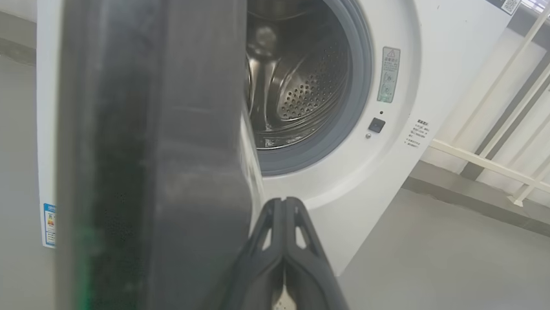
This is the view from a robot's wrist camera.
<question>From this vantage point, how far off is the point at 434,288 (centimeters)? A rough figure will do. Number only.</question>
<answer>90</answer>
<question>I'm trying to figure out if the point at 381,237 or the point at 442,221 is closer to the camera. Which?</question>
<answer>point at 381,237</answer>
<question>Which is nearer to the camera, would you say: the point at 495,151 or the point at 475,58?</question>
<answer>point at 475,58</answer>
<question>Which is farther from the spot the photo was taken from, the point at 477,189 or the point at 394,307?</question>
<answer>point at 477,189</answer>
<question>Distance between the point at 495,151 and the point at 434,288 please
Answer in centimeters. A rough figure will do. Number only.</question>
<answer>86</answer>
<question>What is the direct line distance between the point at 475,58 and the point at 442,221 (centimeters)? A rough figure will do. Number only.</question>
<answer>101</answer>
